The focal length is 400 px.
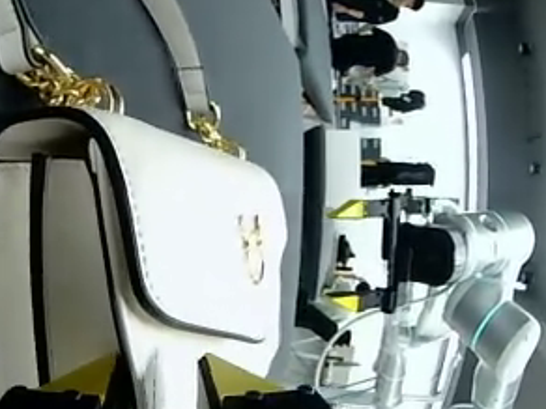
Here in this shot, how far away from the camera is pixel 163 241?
0.109 meters

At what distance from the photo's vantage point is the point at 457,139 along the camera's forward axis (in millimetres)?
4798

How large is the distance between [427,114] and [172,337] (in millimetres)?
5353

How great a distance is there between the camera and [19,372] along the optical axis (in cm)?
10.0

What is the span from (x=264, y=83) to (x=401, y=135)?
4889 mm

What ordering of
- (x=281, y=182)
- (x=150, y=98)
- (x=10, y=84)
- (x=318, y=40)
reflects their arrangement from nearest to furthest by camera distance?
(x=10, y=84)
(x=150, y=98)
(x=281, y=182)
(x=318, y=40)

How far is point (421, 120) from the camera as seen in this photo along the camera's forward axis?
4.914 metres

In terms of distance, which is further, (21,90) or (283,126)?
(283,126)

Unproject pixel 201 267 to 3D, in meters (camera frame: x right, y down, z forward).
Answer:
(-0.024, 0.021, 0.130)

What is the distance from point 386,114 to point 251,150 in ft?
16.141

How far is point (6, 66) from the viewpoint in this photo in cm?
10.5

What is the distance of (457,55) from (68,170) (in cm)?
566.2

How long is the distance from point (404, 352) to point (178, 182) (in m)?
2.043

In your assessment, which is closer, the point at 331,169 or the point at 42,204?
the point at 42,204

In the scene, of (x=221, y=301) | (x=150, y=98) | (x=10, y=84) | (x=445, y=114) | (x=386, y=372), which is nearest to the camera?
(x=10, y=84)

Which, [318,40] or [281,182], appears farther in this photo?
[318,40]

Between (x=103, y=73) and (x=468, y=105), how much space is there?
17.671 ft

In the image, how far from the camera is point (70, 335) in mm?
102

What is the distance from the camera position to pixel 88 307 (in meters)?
0.102

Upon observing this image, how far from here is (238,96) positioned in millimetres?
384

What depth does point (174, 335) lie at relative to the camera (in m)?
0.116

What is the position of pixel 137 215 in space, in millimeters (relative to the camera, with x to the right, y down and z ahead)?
(-35, 3, 98)

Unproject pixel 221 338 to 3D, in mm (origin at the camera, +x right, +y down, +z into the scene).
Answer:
(-19, 53, 149)
